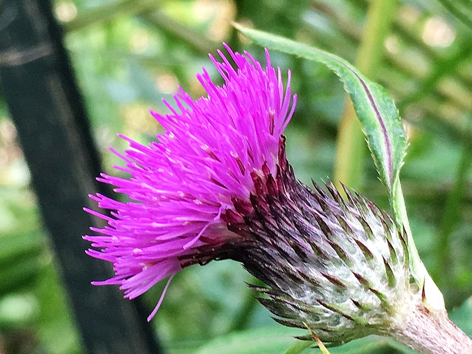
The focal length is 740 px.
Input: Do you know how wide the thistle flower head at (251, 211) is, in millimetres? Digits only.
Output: 29
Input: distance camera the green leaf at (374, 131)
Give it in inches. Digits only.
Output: 2.9
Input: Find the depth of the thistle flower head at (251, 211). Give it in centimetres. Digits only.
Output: 7.7
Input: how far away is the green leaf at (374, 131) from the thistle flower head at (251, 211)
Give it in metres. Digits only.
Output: 0.015
